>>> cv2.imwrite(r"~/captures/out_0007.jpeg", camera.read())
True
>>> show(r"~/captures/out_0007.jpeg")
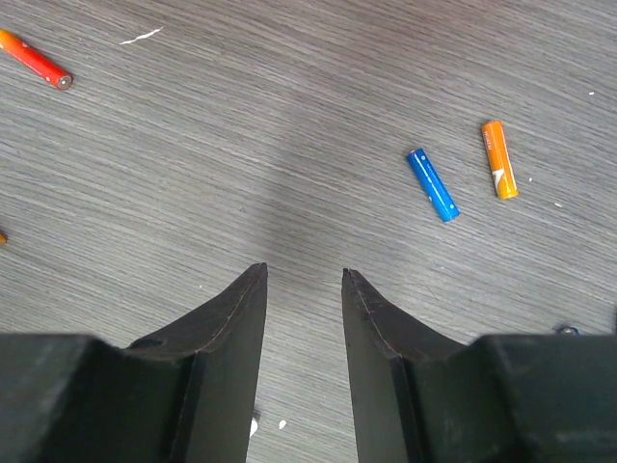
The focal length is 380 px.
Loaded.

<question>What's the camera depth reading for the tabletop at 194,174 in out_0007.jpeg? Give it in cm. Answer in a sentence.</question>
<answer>The z-distance from the camera to the tabletop at 194,174 in out_0007.jpeg is 21.7 cm.</answer>
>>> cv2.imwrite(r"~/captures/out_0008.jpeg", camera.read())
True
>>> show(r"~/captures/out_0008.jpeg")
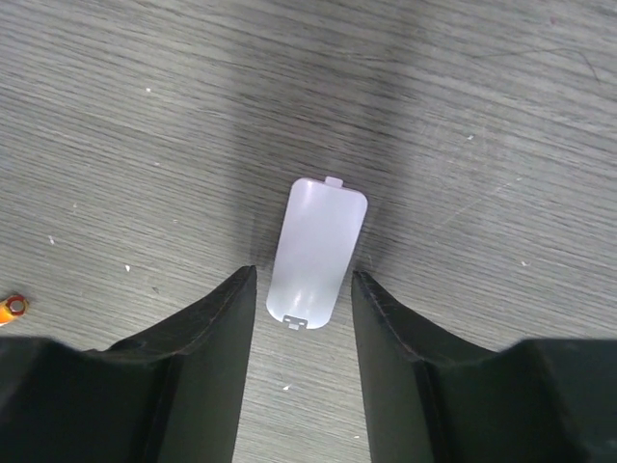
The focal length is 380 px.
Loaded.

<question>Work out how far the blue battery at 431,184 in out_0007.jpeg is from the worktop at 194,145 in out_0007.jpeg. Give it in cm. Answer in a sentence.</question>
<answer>The 3D distance between the blue battery at 431,184 in out_0007.jpeg and the worktop at 194,145 in out_0007.jpeg comes to 13.5 cm.</answer>
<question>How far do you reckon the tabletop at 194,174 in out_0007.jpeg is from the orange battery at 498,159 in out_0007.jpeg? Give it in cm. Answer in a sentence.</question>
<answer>The tabletop at 194,174 in out_0007.jpeg and the orange battery at 498,159 in out_0007.jpeg are 17.0 cm apart.</answer>
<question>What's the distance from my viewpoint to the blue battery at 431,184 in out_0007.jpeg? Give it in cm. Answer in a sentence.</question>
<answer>The blue battery at 431,184 in out_0007.jpeg lies at roughly 20.7 cm from the camera.</answer>
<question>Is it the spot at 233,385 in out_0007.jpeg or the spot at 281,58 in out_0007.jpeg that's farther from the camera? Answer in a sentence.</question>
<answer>Looking at the spot at 233,385 in out_0007.jpeg and the spot at 281,58 in out_0007.jpeg, the one further back is the spot at 281,58 in out_0007.jpeg.</answer>
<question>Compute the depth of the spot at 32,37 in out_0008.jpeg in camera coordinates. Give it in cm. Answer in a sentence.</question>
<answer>The estimated depth of the spot at 32,37 in out_0008.jpeg from the camera is 12.1 cm.</answer>
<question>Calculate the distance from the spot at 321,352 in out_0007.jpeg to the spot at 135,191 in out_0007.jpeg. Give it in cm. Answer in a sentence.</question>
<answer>In the real scene, the spot at 321,352 in out_0007.jpeg and the spot at 135,191 in out_0007.jpeg are separated by 14.4 cm, point to point.</answer>
